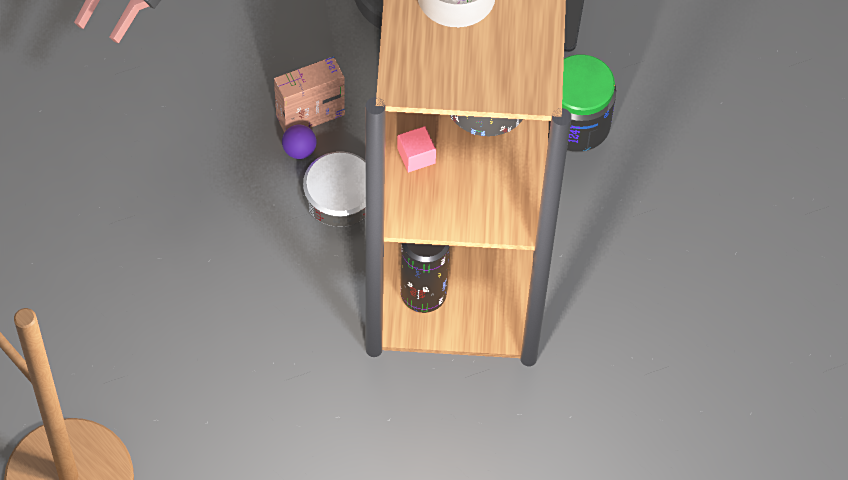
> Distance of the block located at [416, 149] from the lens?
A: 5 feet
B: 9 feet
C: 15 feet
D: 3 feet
B
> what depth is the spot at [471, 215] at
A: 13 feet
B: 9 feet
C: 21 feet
B
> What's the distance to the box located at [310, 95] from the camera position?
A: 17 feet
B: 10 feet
B
